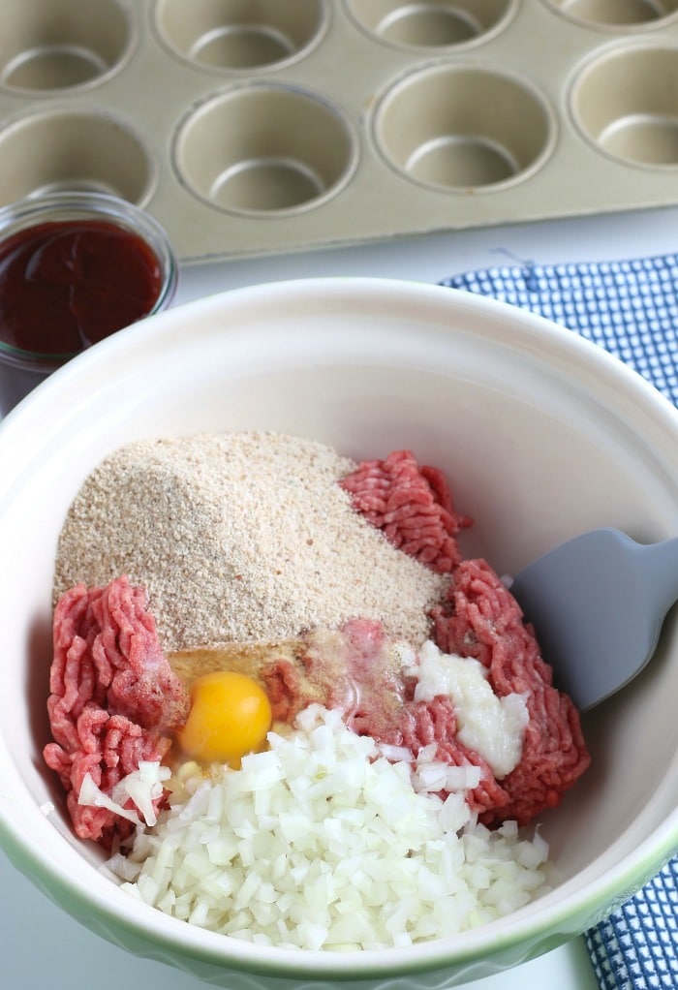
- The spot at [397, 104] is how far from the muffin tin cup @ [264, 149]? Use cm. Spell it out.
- six centimetres
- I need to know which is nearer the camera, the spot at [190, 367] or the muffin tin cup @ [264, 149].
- the spot at [190, 367]
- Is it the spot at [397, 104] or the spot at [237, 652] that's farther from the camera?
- the spot at [397, 104]
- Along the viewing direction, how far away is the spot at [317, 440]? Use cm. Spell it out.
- fifty-six centimetres
